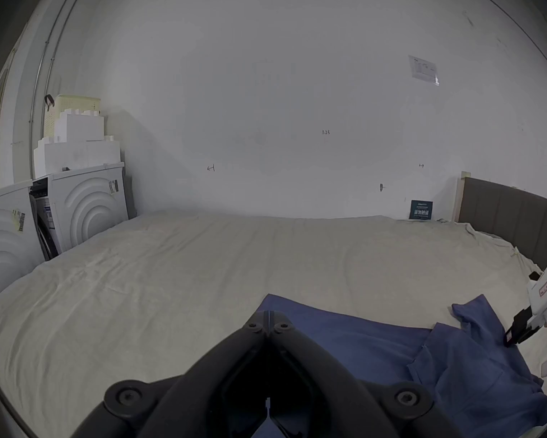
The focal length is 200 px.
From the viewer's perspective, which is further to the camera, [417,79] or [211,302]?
[417,79]

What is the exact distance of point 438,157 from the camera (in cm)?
95.8

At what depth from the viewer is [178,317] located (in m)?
0.344

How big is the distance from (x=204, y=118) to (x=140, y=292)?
99.9 centimetres

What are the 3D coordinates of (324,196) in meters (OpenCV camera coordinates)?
(0.283, -0.128, 1.103)

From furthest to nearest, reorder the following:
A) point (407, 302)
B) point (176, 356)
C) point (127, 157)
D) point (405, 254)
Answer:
point (127, 157)
point (405, 254)
point (407, 302)
point (176, 356)

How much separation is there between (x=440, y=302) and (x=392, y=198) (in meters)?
0.826

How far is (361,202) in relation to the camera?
1091 millimetres

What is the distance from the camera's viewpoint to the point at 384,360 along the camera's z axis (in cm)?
24.5

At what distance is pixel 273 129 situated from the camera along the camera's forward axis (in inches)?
40.67

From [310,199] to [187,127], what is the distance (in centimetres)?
83.7

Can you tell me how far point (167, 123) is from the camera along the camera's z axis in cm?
106.4

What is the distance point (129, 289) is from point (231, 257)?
307mm

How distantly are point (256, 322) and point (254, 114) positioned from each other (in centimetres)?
111.9

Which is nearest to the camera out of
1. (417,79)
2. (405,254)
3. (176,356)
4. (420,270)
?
(176,356)

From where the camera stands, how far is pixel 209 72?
960mm

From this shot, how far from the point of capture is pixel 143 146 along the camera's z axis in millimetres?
1117

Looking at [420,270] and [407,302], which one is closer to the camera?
[407,302]

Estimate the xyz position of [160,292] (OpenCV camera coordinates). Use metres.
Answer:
(-0.268, 0.173, 0.413)

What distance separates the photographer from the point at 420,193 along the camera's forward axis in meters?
1.035

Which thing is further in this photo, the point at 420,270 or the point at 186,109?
the point at 186,109

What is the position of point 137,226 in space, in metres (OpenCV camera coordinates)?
(-0.674, 0.032, 0.863)

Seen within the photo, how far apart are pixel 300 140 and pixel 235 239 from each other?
0.643 metres
